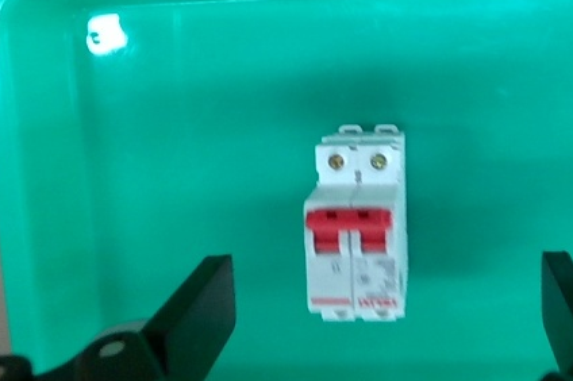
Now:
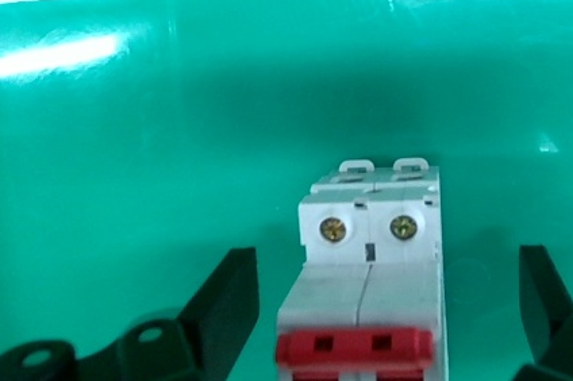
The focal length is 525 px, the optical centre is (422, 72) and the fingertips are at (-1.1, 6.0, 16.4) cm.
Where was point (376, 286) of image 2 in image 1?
[361, 192]
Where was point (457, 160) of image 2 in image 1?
[417, 126]
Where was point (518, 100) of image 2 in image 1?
[459, 88]
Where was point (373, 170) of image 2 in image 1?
[361, 132]
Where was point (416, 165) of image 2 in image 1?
[389, 129]
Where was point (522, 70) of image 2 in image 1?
[462, 69]
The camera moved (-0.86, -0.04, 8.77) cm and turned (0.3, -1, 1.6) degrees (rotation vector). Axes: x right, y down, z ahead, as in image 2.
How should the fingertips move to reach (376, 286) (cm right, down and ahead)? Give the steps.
Match in image 1: (361, 192)
Lens distortion: small
Corrected for the turn = (361, 192) rotated by (-0.3, 1, -1.6) degrees = (374, 196)
Shift in y = 196 - 286 = -90 px
Pixels from centre = 196 - 72 = 124 px
Depth = (focal length · move down - pixels from centre · move ahead) / shift = (525 · (-0.04) - 124 · 8.77) / (-90) = (-21 - 1087.48) / (-90) = -1108.48 / (-90) = 12.3 cm
Right of the camera = (x - centre x) · depth / focal length = (376 - 422) · 12.3 / 525 = -1.1 cm
Down from the camera = (y - centre y) · depth / focal length = (286 - 72) · 12.3 / 525 = 5.0 cm
Offset = (right, down, depth) - fingertips = (-1.1, 5.0, 12.3) - (-1.1, 6.0, 16.4) = (0.0, -1.0, -4.1) cm
If I closed now, would that point be between the fingertips? maybe
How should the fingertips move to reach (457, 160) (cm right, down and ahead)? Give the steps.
Match in image 1: (417, 126)
Lens distortion: small
Corrected for the turn = (417, 126) rotated by (-0.3, 1, -1.6) degrees = (428, 129)
Shift in y = 129 - 160 = -31 px
Pixels from centre = 129 - 72 = 57 px
Depth = (focal length · move down - pixels from centre · move ahead) / shift = (525 · (-0.04) - 57 · 8.77) / (-31) = (-21 - 499.89) / (-31) = -520.89 / (-31) = 16.8 cm
Right of the camera = (x - centre x) · depth / focal length = (457 - 422) · 16.8 / 525 = 1.1 cm
Down from the camera = (y - centre y) · depth / focal length = (160 - 72) · 16.8 / 525 = 2.8 cm
Offset = (right, down, depth) - fingertips = (1.1, 2.8, 16.8) - (-1.1, 6.0, 16.4) = (2.2, -3.2, 0.4) cm
If I closed now, would that point be between the fingertips? no
